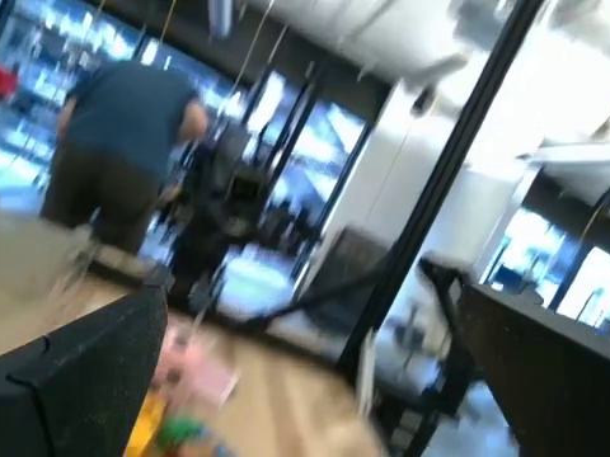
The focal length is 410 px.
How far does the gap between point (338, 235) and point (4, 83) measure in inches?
145.87

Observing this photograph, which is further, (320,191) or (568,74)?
(320,191)

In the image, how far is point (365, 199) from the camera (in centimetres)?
399.3

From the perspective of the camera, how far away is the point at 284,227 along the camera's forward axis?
573mm

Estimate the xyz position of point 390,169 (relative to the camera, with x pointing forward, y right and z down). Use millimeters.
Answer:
(3974, 808, -561)

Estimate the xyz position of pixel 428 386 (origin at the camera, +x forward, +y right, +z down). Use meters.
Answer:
(0.933, 0.276, 0.355)

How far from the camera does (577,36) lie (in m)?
2.74

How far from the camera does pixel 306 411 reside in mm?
615

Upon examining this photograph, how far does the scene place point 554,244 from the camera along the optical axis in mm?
4437

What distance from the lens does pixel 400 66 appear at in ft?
13.21

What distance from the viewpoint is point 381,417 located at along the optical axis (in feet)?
2.76

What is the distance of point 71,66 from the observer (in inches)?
161.06

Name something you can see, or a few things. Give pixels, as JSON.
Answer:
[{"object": "person", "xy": [121, 146]}]

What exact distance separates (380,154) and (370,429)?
3.53m

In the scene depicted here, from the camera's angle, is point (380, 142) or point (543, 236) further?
point (543, 236)

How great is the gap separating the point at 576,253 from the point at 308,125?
310.9 cm

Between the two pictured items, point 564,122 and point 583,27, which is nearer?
point 583,27

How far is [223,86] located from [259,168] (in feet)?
12.58
